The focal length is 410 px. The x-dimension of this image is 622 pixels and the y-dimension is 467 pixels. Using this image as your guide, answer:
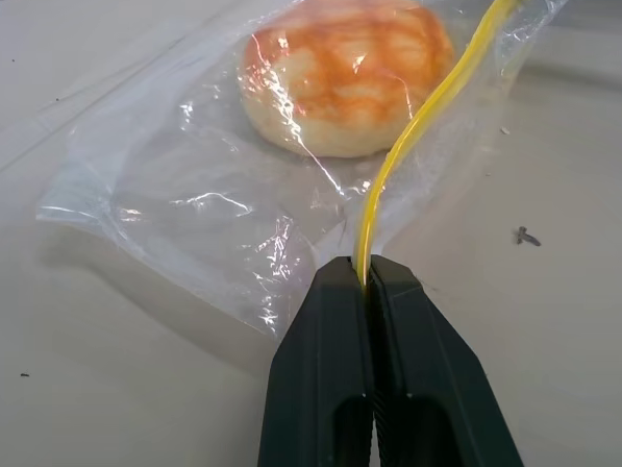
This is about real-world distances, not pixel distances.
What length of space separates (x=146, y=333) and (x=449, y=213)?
3.93 inches

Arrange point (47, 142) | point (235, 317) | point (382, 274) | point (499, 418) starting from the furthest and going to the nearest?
point (47, 142)
point (235, 317)
point (382, 274)
point (499, 418)

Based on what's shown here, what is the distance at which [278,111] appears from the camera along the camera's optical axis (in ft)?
0.470

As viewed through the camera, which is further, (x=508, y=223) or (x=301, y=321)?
(x=508, y=223)

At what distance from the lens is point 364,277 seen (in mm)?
81

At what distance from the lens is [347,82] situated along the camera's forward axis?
0.139 m

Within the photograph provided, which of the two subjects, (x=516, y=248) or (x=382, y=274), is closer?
(x=382, y=274)

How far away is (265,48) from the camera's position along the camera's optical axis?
0.151 metres

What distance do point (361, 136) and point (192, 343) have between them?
0.085 metres

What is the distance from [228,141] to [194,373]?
0.085m

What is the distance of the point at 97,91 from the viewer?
0.199 m

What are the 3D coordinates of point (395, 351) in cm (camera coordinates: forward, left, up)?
(6.3, -1.3, -1.9)

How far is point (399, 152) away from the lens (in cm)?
11.6

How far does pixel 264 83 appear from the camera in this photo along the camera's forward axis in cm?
14.5

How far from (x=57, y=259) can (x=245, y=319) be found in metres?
0.072

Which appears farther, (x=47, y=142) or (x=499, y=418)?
(x=47, y=142)

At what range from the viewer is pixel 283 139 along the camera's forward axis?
0.145 meters

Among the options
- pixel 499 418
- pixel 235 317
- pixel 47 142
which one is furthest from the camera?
pixel 47 142

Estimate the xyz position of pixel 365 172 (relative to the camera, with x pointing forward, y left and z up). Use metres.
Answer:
(0.142, -0.019, 0.021)

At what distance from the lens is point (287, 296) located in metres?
0.110

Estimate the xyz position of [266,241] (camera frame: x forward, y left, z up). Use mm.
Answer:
(124, 13, -2)

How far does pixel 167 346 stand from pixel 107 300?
0.088 ft
